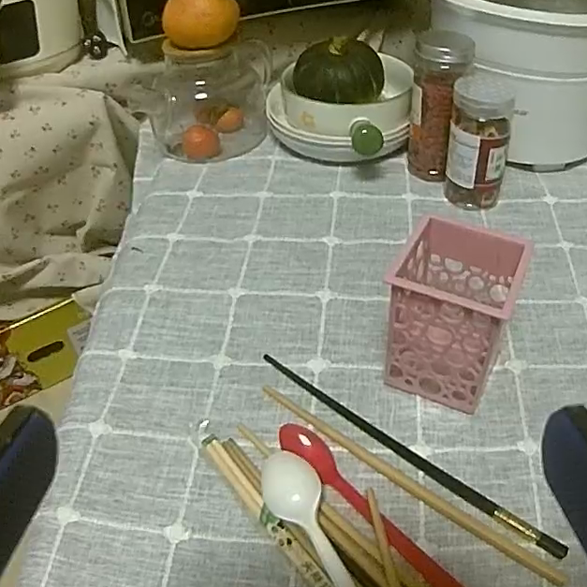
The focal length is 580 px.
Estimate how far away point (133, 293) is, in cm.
46.5
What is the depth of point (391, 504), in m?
0.31
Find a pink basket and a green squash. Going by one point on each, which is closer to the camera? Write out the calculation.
Pink basket: pixel (423, 344), depth: about 34.4 cm
Green squash: pixel (334, 69), depth: about 57.5 cm
Comparison: 34.4 < 57.5
Answer: pink basket
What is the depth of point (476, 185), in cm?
51.5
